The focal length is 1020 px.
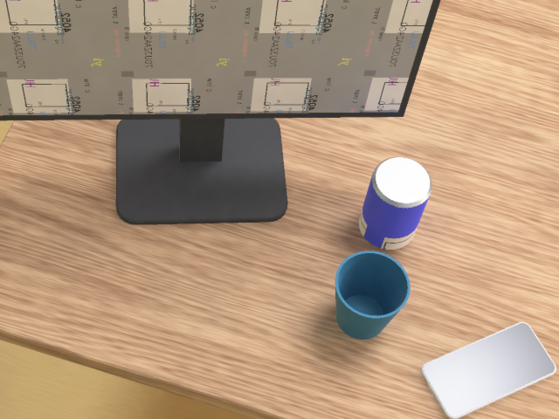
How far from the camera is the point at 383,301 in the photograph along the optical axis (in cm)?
124.5

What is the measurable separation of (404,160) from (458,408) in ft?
0.997

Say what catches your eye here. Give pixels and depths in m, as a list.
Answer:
- cup [369,293]: 1.254 m
- can [395,202]: 1.211 m

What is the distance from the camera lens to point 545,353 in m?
1.235

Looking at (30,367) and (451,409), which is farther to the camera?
(30,367)

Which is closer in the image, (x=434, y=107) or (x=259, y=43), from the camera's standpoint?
(x=259, y=43)

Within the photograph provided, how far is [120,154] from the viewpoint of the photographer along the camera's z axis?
133.1 centimetres

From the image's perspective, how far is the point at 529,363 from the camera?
4.023 feet

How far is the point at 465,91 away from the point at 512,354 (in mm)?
413

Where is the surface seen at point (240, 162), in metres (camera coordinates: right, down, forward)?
(-0.051, -0.062, 1.341)

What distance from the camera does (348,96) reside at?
1.228 meters

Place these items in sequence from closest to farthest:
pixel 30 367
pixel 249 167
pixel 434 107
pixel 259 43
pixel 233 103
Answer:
pixel 259 43 → pixel 233 103 → pixel 249 167 → pixel 434 107 → pixel 30 367

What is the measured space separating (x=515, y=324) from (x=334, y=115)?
1.118 feet

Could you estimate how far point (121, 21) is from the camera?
3.560 ft

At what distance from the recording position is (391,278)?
121.2 cm

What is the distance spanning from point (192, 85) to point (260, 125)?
0.684 feet

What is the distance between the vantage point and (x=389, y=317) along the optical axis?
1161mm

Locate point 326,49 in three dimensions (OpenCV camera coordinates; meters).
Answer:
(0.053, -0.181, 1.151)
